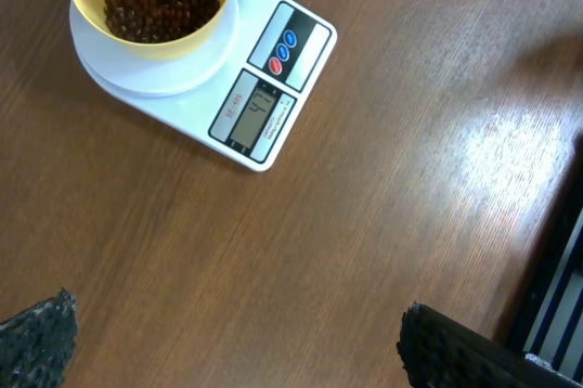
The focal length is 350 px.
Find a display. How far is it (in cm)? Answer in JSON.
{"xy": [257, 112], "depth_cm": 30.7}
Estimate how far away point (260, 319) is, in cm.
30.8
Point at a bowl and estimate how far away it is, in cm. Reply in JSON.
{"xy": [168, 50], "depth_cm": 25.5}
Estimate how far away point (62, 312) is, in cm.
8.8
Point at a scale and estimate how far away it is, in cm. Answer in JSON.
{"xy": [228, 93], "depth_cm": 30.5}
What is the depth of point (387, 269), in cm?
31.4
